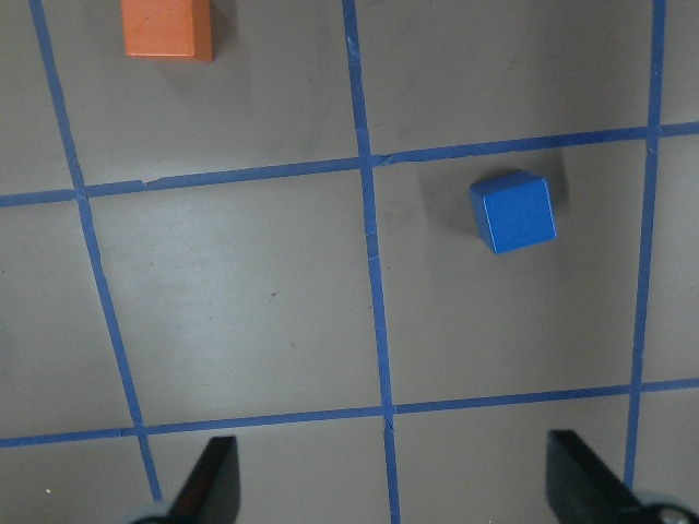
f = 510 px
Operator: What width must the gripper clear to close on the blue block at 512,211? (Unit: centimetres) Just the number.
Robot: 6.1
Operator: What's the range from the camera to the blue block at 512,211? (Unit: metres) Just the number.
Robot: 0.383
